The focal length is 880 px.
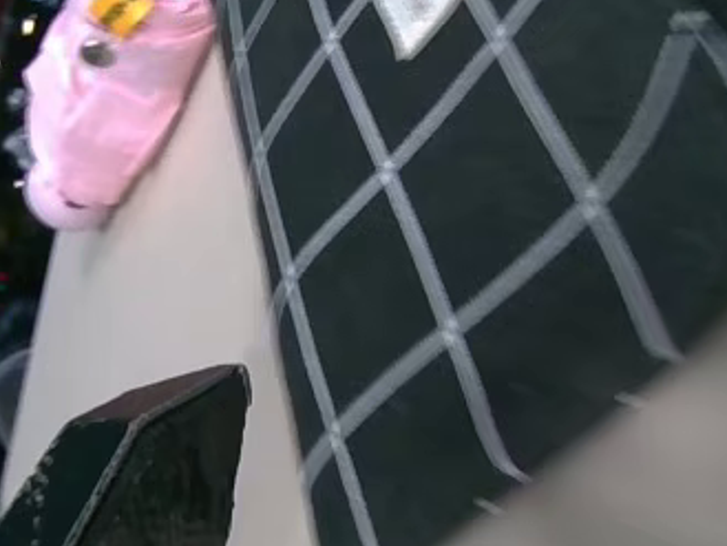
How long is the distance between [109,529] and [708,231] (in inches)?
3.16

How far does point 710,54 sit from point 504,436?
0.07m

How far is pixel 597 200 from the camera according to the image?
0.418ft

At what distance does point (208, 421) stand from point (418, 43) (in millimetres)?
121

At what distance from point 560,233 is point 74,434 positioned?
3.24 inches

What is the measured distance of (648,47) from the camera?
0.12 meters

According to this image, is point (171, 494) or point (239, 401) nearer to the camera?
point (171, 494)

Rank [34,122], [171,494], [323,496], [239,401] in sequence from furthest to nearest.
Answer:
[34,122] > [323,496] > [239,401] > [171,494]

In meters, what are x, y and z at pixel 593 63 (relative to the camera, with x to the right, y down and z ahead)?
(0.035, -0.032, 0.134)

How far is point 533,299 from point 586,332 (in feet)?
0.04

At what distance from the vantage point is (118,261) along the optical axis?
41.5 cm

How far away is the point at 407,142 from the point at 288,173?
0.06m

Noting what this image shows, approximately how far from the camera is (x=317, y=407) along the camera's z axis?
0.20m

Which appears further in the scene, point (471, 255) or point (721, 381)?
point (471, 255)

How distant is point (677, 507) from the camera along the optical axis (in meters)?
0.11

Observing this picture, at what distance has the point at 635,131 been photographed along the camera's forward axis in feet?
0.40

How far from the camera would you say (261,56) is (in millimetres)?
281

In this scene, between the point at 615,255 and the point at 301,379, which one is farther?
the point at 301,379

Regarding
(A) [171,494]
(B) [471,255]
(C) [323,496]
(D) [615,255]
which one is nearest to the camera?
(A) [171,494]

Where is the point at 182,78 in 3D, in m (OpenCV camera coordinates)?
(-0.072, -0.077, 0.367)

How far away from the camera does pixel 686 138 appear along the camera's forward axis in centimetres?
11.4

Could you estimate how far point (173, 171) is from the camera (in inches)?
14.25

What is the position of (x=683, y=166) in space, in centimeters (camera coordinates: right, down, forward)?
(4.3, -1.4, 11.4)
